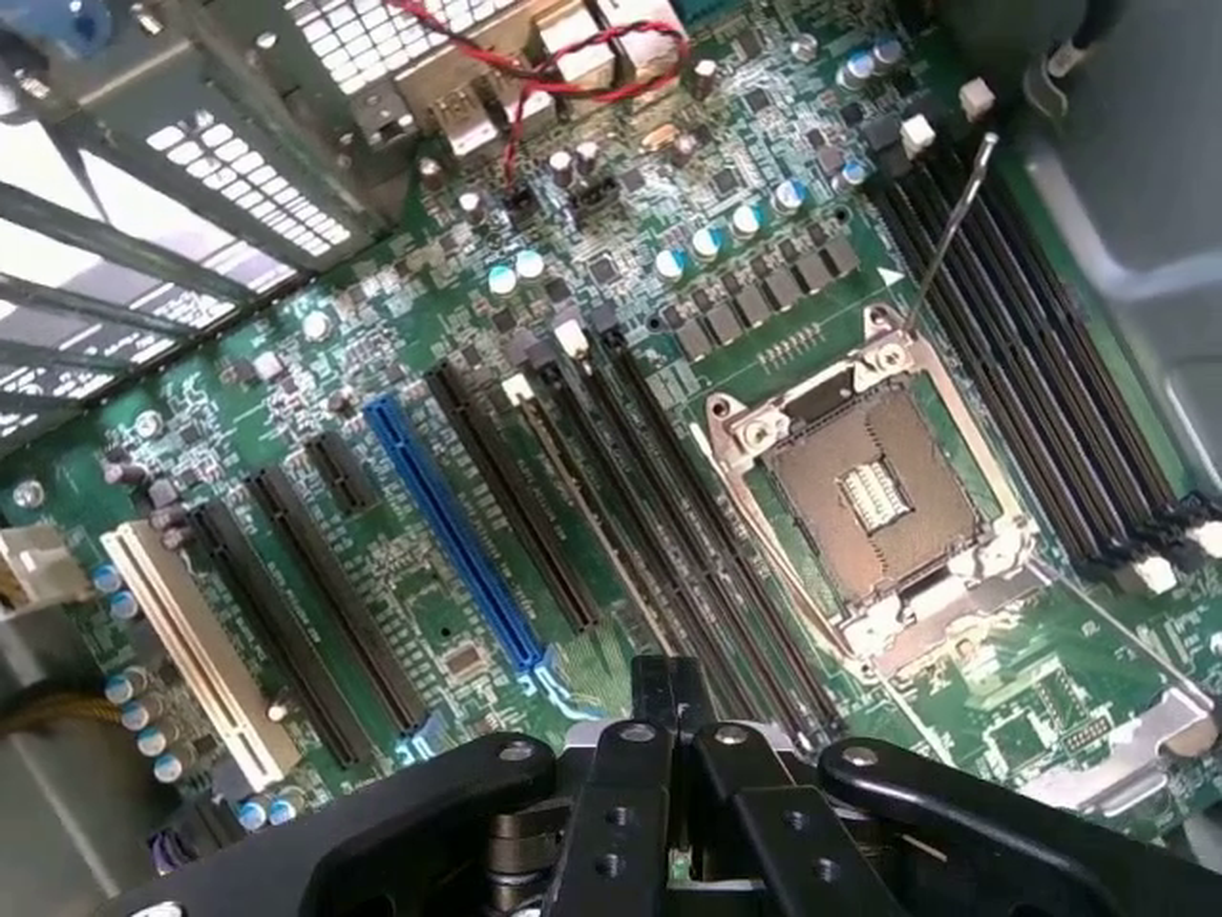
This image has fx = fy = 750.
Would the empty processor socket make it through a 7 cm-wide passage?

yes

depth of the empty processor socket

23.1 cm

